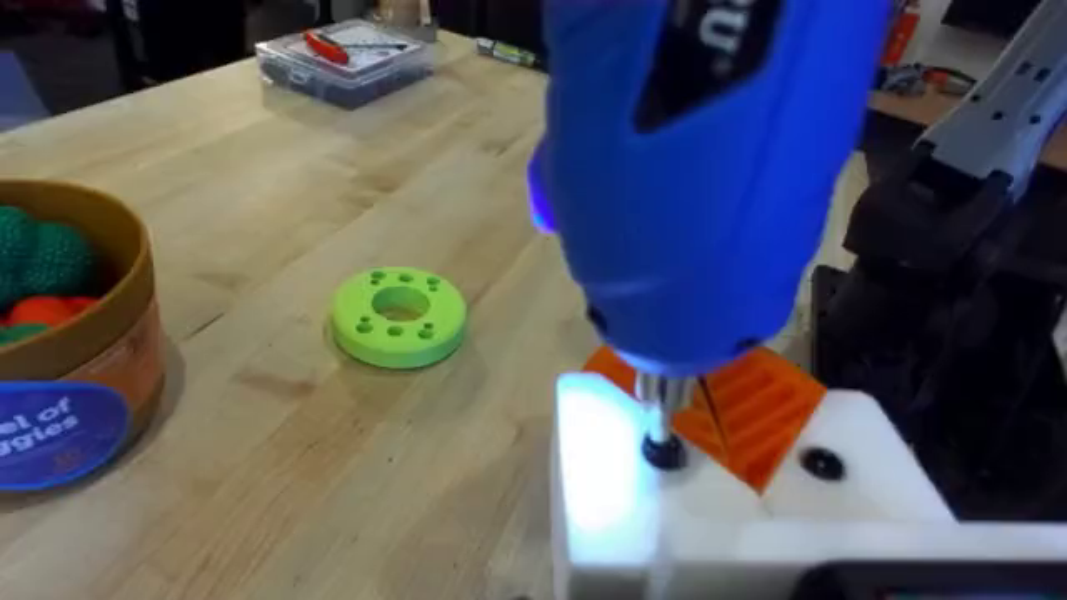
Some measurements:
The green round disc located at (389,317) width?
8.4 centimetres
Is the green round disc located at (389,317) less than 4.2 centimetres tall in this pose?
yes
